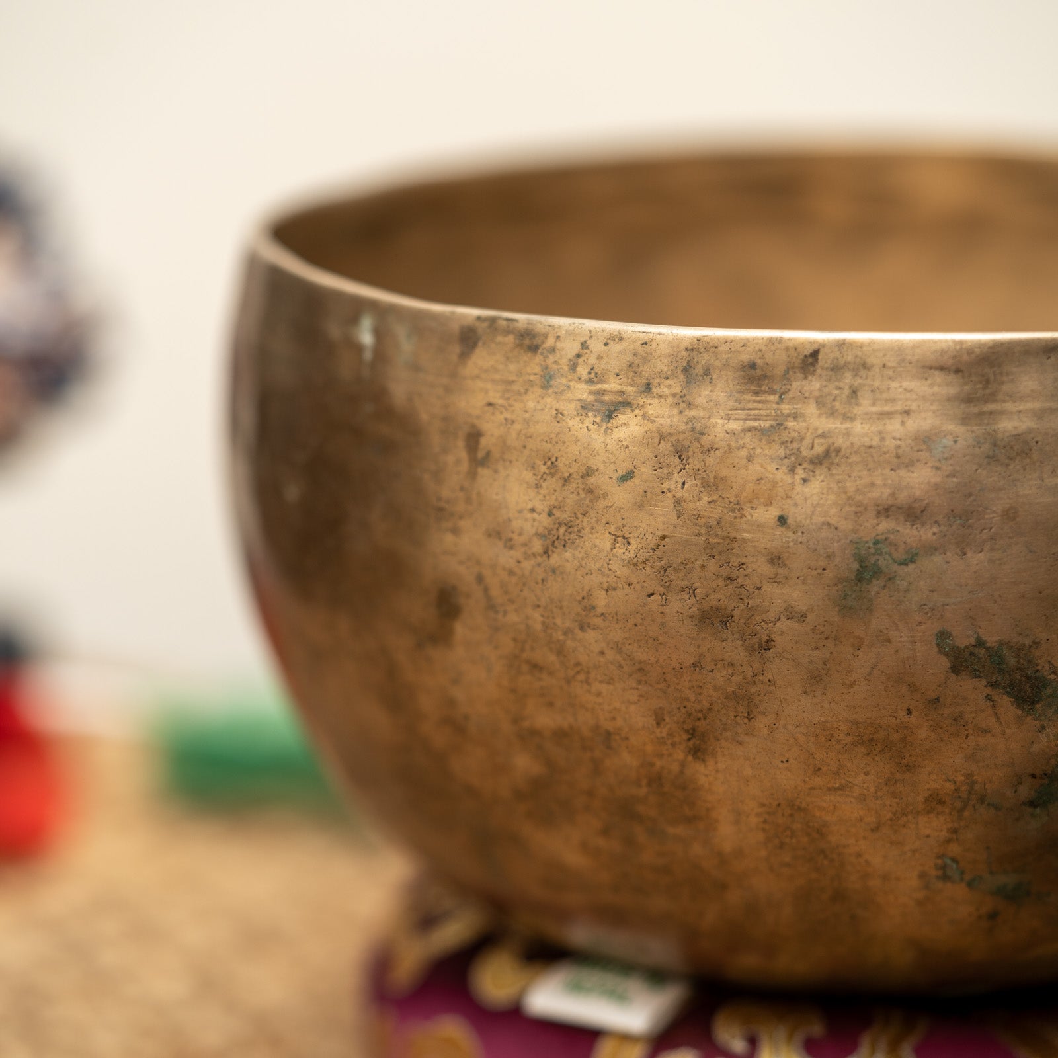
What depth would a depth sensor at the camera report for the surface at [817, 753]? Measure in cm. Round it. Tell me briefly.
About 24 centimetres from the camera.
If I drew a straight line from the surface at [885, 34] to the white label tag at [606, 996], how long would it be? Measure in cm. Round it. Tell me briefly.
I get 21 centimetres.
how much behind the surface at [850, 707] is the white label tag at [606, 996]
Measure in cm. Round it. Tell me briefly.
Just about 4 centimetres.
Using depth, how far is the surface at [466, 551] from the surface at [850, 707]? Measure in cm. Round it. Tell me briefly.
Around 4 centimetres, point to point.
